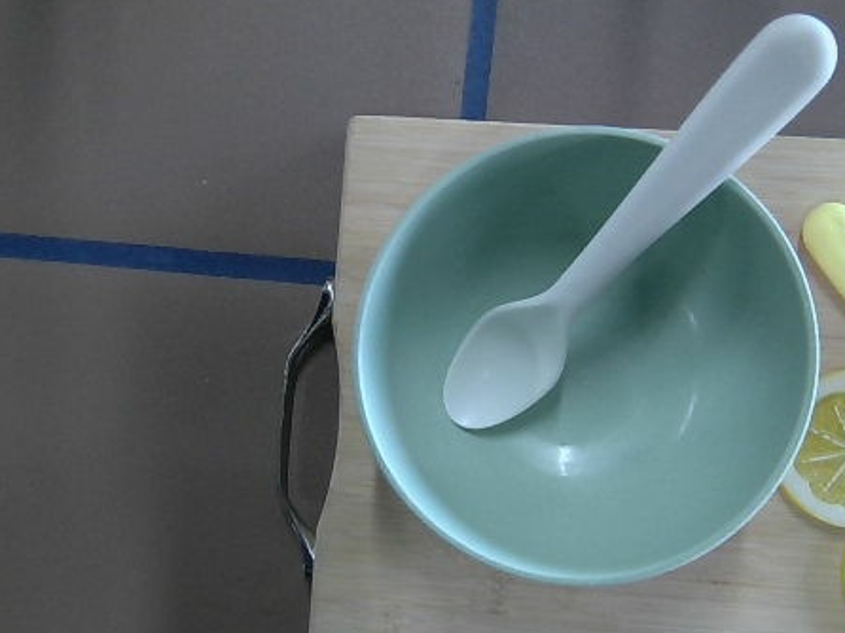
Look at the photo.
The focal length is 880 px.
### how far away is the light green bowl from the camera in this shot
29.8 cm

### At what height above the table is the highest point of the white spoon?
11.5 cm

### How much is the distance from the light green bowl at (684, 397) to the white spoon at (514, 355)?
6.0 cm

